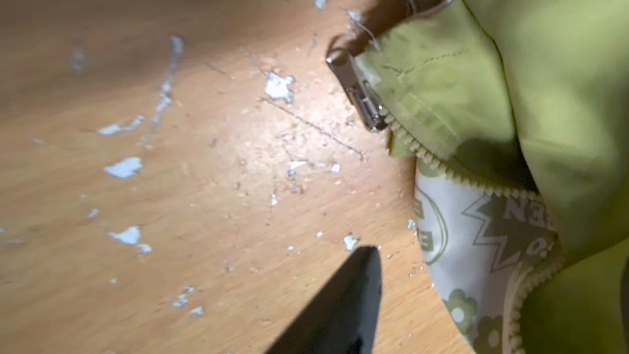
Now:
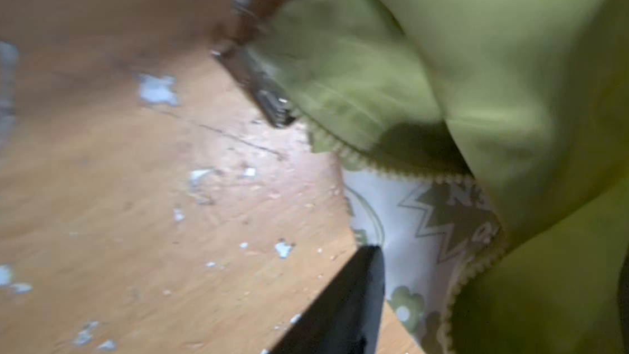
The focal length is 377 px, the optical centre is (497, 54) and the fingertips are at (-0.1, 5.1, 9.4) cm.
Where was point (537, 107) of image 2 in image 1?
[604, 136]
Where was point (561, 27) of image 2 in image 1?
out of view
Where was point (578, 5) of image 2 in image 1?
out of view
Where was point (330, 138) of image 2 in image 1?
[416, 145]
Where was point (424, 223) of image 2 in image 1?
[481, 233]
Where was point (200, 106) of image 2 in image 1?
[308, 105]
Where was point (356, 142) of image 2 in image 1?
[437, 151]
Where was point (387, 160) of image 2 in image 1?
[461, 170]
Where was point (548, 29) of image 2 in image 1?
[618, 68]
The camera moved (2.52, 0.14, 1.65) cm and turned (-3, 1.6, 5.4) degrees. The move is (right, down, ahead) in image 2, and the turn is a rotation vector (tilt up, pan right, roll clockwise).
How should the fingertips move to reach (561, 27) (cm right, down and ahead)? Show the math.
Same point in image 1: out of view, so can't triangulate
Estimated depth ~ 13.0 cm
Right of the camera = (x - centre x) * depth / focal length = (561 - 497) * 13.0 / 377 = 2.2 cm
Down from the camera = (y - centre y) * depth / focal length = (27 - 54) * 13.0 / 377 = -0.9 cm
From the fingertips = (right, down, depth) - fingertips = (2.2, -0.9, 13.0) - (-0.1, 5.1, 9.4) = (2.3, -6.0, 3.6) cm
Is that point where the fingertips would close? no
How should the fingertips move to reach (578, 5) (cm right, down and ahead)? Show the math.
Same point in image 1: out of view, so can't triangulate
Estimated depth ~ 13.1 cm
Right of the camera = (x - centre x) * depth / focal length = (578 - 497) * 13.1 / 377 = 2.8 cm
Down from the camera = (y - centre y) * depth / focal length = (5 - 54) * 13.1 / 377 = -1.7 cm
From the fingertips = (right, down, depth) - fingertips = (2.8, -1.7, 13.1) - (-0.1, 5.1, 9.4) = (2.9, -6.8, 3.7) cm
Is that point where the fingertips would close? no
